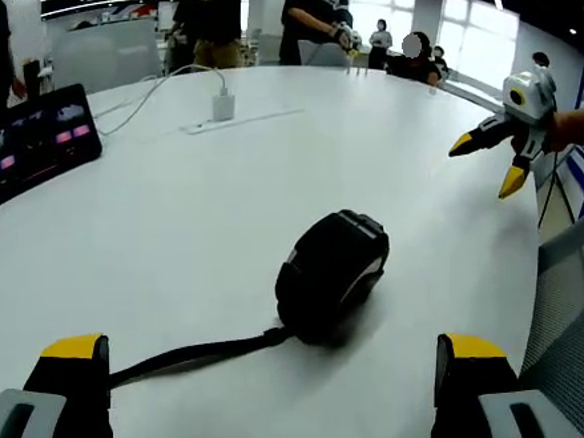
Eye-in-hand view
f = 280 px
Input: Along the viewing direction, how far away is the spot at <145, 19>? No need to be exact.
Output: 819 mm
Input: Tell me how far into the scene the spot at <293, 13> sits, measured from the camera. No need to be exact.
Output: 1308 mm
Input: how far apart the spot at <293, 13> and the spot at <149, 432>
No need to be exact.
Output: 1770 mm
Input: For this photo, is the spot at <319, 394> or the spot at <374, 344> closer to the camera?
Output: the spot at <319, 394>
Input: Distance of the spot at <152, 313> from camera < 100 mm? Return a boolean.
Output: false
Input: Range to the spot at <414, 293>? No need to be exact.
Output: 251 mm
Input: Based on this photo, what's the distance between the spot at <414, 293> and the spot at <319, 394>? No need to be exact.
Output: 138 mm
